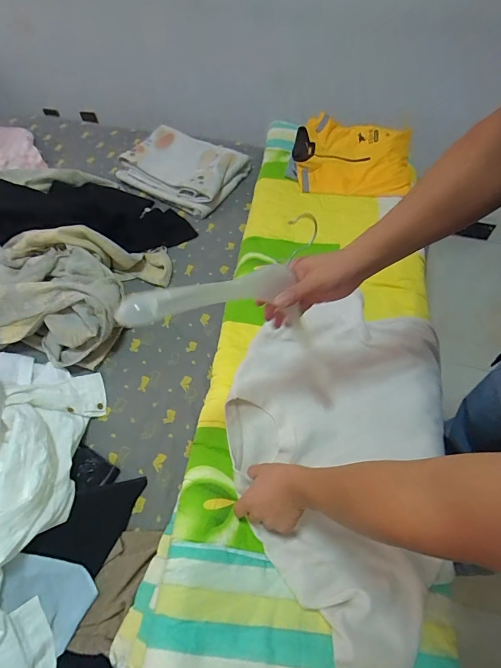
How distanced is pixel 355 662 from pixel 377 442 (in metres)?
0.328

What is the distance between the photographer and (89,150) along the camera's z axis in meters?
1.517

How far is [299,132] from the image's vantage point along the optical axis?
125.0 cm

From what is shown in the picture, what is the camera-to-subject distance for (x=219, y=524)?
601mm

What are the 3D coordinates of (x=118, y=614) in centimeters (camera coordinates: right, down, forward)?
(-21.5, 45.8, 59.8)

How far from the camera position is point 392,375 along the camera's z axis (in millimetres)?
761

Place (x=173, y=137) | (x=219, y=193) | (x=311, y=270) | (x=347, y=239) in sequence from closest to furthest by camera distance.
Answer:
(x=311, y=270)
(x=347, y=239)
(x=219, y=193)
(x=173, y=137)

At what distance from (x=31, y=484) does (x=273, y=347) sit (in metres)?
0.507

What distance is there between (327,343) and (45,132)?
1.534 meters

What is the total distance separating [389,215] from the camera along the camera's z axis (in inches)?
19.28

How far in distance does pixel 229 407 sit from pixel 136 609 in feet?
1.145

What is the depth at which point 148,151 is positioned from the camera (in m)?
1.293

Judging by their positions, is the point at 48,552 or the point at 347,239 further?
the point at 347,239

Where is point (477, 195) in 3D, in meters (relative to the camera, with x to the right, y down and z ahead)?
(0.282, -0.171, 0.453)

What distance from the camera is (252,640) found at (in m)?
0.523

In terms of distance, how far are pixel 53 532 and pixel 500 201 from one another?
33.75 inches

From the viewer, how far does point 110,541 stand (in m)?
0.671

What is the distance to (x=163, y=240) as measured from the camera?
113.5 centimetres

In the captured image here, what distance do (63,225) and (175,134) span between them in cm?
70.6

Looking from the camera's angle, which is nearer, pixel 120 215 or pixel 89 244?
pixel 89 244

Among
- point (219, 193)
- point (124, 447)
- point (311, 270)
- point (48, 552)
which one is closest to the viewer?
point (311, 270)

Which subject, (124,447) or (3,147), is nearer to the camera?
(124,447)

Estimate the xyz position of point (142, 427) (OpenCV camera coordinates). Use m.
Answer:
(-0.240, 0.207, 0.813)
